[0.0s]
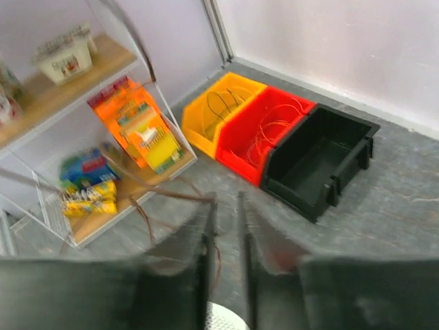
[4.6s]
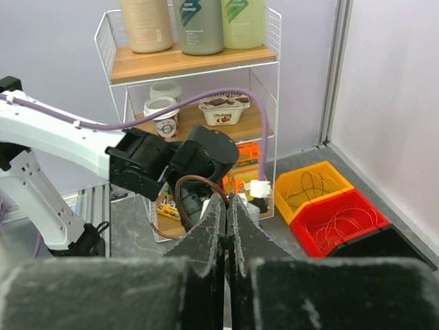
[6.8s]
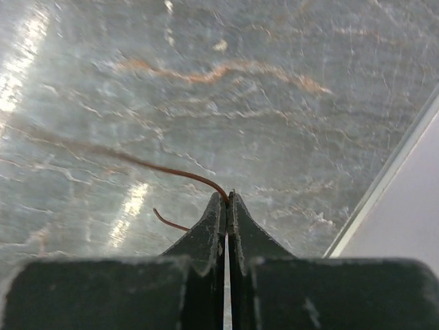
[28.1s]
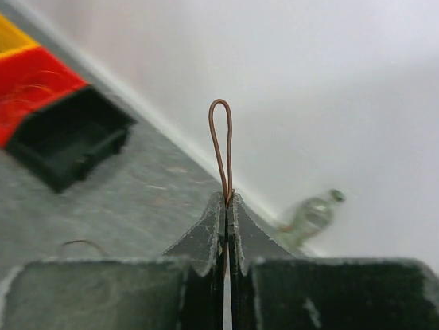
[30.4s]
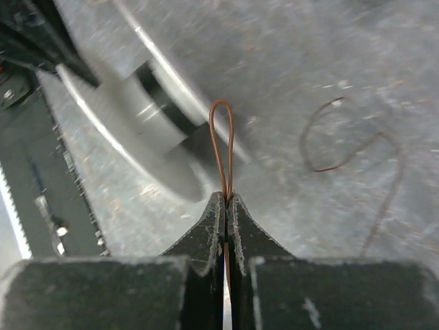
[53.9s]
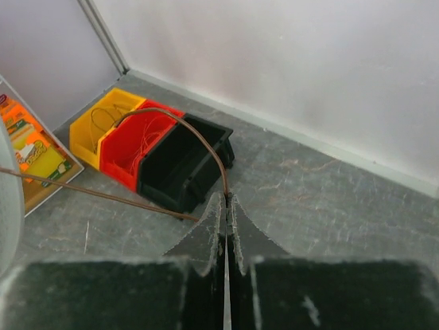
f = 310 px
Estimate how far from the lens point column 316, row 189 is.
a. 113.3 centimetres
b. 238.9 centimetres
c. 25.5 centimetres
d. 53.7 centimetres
d.
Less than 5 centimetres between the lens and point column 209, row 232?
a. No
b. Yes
a.
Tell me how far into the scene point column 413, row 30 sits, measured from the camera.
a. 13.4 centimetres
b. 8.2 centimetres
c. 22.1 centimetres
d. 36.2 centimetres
d.
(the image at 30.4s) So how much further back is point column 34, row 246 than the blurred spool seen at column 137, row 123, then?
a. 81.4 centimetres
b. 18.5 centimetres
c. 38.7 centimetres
b.
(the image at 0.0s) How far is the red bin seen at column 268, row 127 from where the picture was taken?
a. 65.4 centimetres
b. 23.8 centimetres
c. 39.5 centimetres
a.
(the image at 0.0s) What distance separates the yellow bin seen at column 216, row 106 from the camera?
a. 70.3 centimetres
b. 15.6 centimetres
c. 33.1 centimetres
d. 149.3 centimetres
a.
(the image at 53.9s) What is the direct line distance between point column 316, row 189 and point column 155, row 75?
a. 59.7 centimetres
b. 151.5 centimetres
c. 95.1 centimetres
a.
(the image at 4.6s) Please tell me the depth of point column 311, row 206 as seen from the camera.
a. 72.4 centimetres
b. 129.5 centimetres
a.
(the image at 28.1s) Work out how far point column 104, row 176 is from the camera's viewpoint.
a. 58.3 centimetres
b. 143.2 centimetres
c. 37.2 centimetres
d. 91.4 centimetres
a.
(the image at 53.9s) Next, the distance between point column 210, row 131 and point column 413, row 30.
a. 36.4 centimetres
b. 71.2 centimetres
a.
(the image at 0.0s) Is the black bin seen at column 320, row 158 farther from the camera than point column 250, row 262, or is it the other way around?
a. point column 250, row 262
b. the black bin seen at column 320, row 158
b.
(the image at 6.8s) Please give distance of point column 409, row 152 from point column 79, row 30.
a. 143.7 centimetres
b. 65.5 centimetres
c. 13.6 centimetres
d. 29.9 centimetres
d.
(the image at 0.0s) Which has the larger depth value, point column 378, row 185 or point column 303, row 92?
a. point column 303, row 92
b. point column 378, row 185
a.
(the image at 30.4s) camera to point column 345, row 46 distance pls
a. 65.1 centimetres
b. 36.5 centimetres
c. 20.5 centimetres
b.
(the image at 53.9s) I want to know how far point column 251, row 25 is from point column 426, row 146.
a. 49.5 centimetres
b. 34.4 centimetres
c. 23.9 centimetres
b.
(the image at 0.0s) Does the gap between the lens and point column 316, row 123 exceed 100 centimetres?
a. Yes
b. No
b.
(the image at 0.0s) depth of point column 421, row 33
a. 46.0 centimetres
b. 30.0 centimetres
a.
